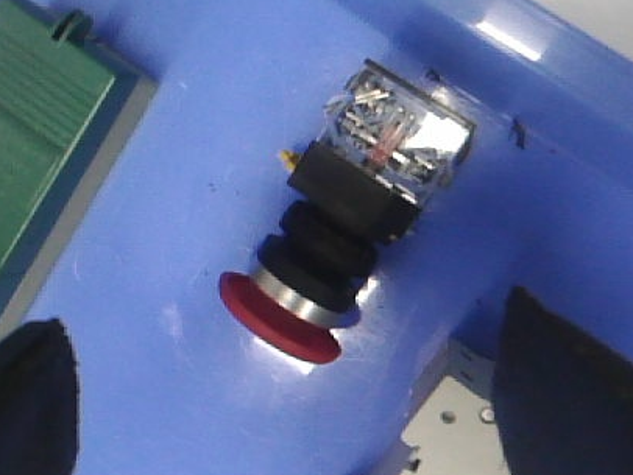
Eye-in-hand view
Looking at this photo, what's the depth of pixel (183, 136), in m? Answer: 0.232m or so.
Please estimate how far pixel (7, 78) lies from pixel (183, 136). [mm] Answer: About 53mm.
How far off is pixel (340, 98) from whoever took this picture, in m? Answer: Around 0.194m.
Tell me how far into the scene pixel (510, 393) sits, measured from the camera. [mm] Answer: Close to 122mm.
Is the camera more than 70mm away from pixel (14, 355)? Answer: Yes.
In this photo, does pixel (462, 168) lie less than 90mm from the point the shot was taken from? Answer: No.
